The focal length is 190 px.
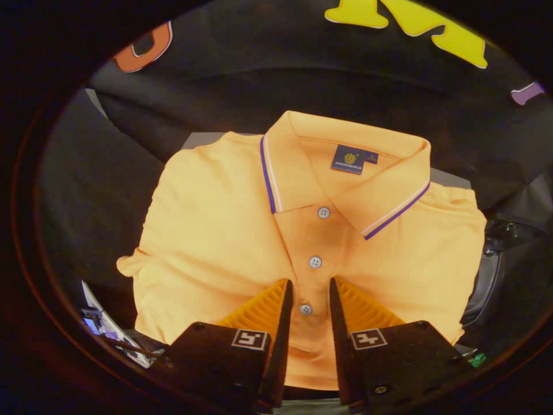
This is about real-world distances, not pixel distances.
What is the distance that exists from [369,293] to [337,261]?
3.7 centimetres

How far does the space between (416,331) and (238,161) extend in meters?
0.193

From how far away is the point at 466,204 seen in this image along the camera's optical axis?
10.2cm

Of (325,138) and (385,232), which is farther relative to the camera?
(325,138)

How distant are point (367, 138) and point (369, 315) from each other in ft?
0.523

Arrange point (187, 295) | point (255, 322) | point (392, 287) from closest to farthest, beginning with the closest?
1. point (255, 322)
2. point (392, 287)
3. point (187, 295)

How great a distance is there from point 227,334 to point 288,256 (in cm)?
8.1

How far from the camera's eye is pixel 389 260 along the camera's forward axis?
11.2 centimetres

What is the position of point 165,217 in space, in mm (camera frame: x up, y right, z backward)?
(-11, -119, -170)

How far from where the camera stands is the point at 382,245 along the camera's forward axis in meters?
0.117

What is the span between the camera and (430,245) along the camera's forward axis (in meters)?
0.106

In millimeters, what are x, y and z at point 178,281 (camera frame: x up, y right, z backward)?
(-77, -98, -144)

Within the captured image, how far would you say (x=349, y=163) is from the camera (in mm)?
143

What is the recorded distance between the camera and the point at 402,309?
0.316 feet

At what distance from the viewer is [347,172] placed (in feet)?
0.467

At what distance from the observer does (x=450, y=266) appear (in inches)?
3.80

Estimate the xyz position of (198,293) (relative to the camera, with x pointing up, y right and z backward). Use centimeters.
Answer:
(-8.5, -7.4, -13.7)

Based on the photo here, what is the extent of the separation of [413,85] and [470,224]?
35.2 cm

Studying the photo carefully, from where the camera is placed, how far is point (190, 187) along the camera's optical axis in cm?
17.3

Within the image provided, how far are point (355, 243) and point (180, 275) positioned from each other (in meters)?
0.156

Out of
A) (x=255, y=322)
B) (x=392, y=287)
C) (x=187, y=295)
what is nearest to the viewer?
(x=255, y=322)

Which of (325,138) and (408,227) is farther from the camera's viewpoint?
(325,138)
